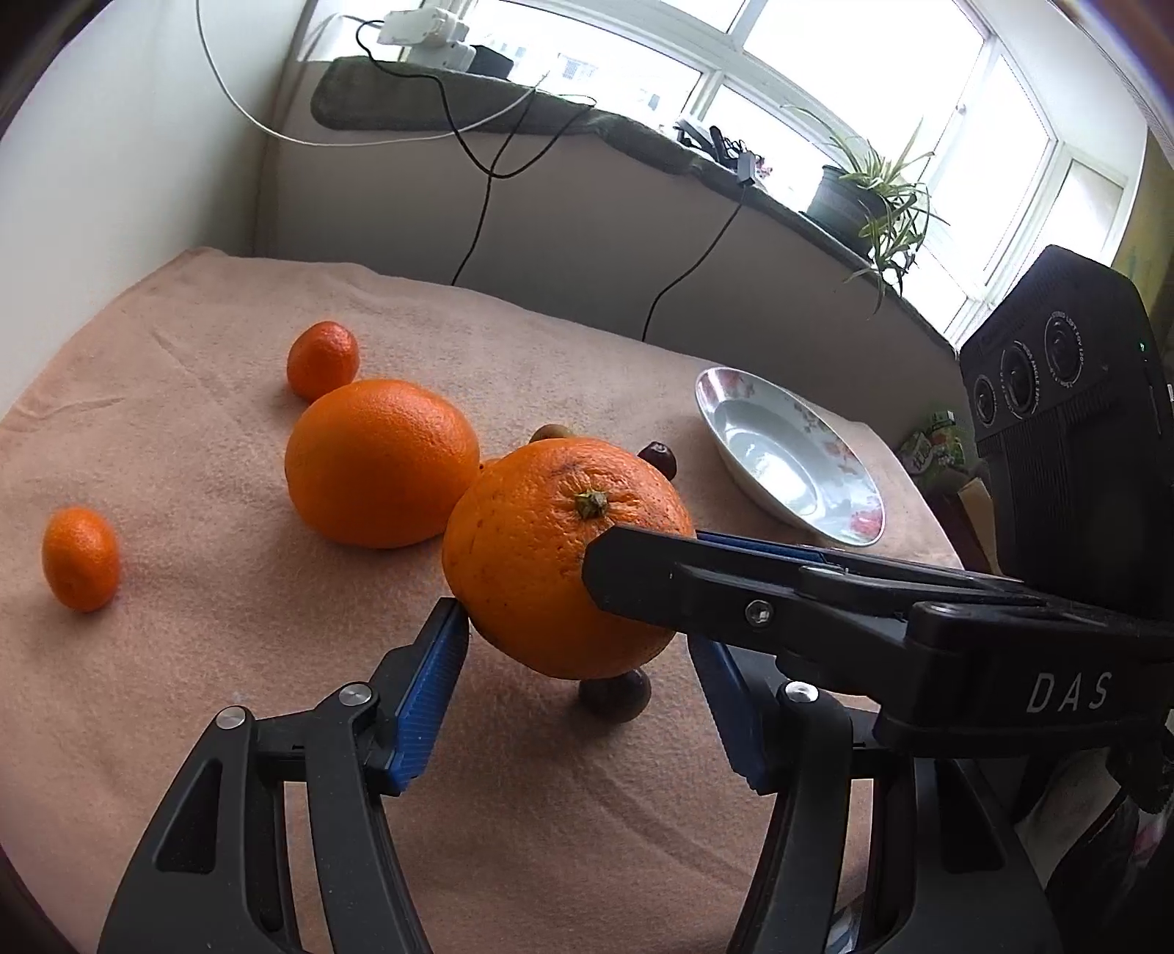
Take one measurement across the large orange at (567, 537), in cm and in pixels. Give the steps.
Actual span ≈ 6.4 cm
Edge pixels: (541, 672), (588, 438)
Span in pixels = √((588 - 541)² + (672 - 438)²) = 239 px
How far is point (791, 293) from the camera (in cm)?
53.0
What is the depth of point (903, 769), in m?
0.052
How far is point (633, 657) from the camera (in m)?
0.108
